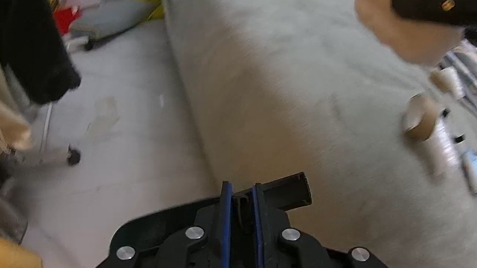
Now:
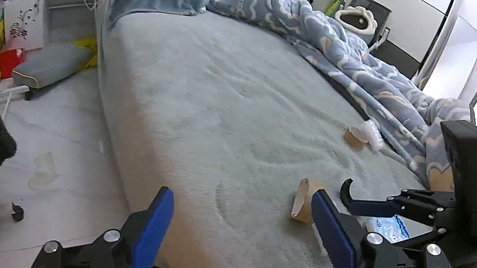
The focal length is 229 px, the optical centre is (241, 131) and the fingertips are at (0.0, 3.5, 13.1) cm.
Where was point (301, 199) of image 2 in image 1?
[415, 113]
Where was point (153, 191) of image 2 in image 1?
[252, 108]
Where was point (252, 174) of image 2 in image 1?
[361, 89]
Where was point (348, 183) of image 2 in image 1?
[444, 114]
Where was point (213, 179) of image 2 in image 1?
[325, 89]
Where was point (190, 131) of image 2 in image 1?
[292, 47]
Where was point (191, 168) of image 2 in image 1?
[301, 77]
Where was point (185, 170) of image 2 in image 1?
[295, 79]
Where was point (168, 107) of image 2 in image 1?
[264, 27]
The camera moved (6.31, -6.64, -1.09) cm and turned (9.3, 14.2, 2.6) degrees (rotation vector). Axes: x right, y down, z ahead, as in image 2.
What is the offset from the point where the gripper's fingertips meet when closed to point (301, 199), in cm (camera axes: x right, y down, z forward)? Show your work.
Same point in image 1: (415, 113)
Lens distortion: too large to triangulate
Depth ≈ 24.2 cm
Right of the camera ≈ 6.7 cm
Down from the camera ≈ 7.6 cm
Offset = (right, down, depth) - fingertips = (6.7, 7.6, 24.2) - (0.0, 3.5, 13.1) = (6.7, 4.1, 11.1) cm
Between the fingers? no
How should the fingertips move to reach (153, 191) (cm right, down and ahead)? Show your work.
Same point in image 1: (252, 108)
Lens distortion: too large to triangulate
Depth ≈ 30.2 cm
Right of the camera ≈ -12.5 cm
Down from the camera ≈ 8.6 cm
Offset = (right, down, depth) - fingertips = (-12.5, 8.6, 30.2) - (0.0, 3.5, 13.1) = (-12.5, 5.1, 17.1) cm
Between the fingers? no
